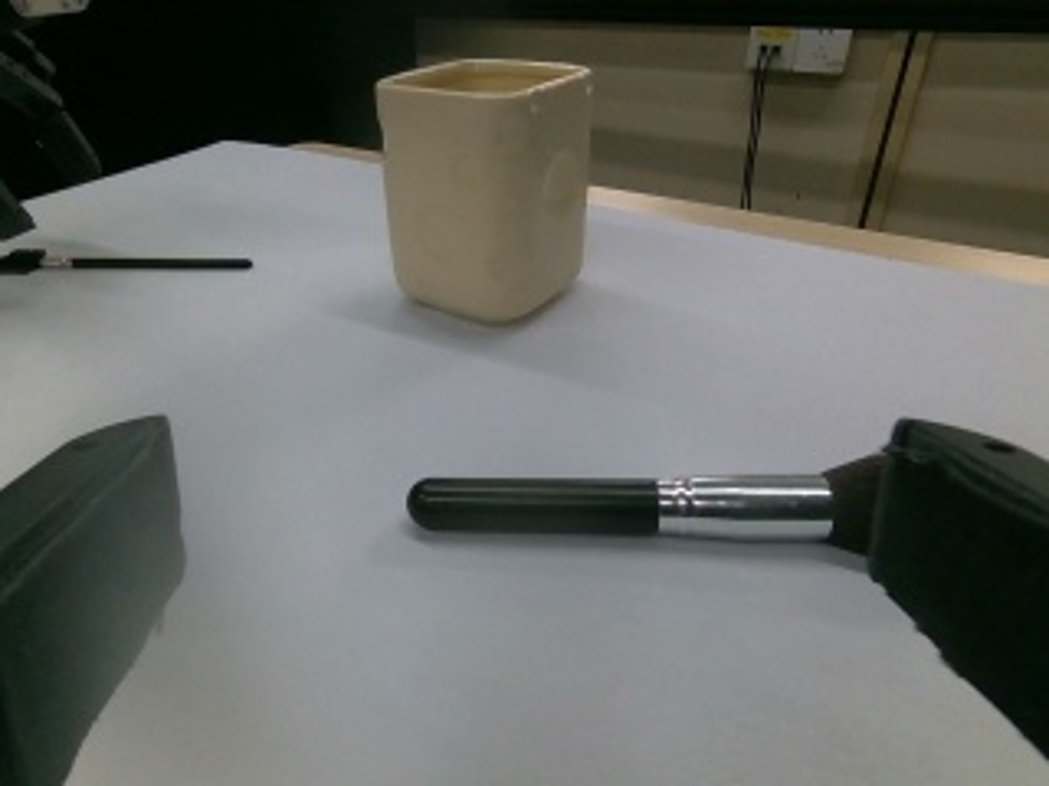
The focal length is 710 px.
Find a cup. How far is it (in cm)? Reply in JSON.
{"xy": [486, 119], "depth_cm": 29.1}
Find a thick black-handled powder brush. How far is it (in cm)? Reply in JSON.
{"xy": [572, 505], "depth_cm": 22.2}
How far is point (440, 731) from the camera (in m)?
0.17
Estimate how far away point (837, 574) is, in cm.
20.9
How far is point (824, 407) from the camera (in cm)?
28.1
